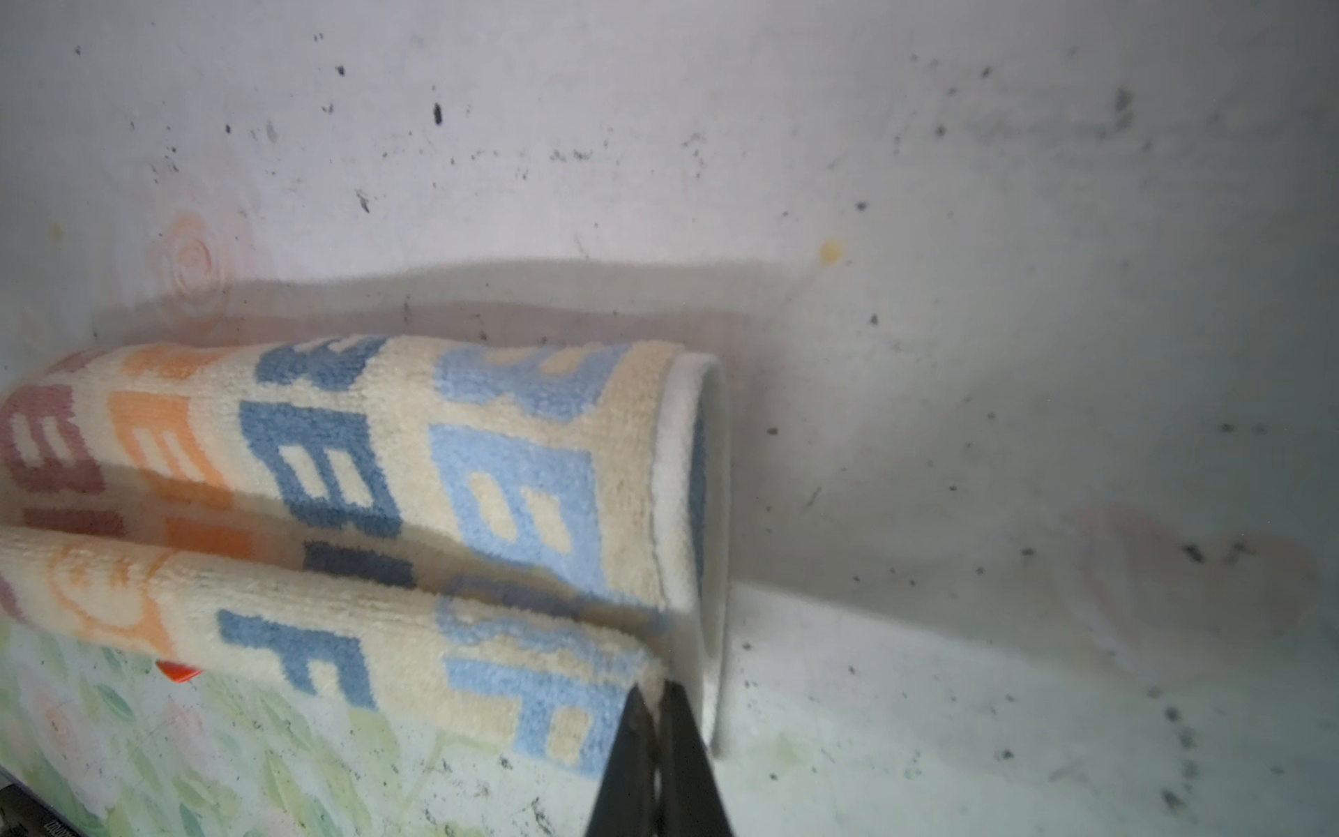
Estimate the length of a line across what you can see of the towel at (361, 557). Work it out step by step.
Real size ≈ 8.5 cm
Opposite edges: (358, 705), (367, 335)
Size in the image = √((367 − 358)² + (705 − 335)²) = 370 px
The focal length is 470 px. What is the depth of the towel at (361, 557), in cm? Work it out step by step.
Distance from the camera = focal length × real size / size in the image = 470 × 8.5 / 370 = 10.8 cm
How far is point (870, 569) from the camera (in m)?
0.104
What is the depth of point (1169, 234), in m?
0.076
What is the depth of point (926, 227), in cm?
8.7
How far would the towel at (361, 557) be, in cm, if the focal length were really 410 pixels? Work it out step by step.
Distance from the camera = focal length × real size / size in the image = 410 × 8.5 / 370 = 9.4 cm
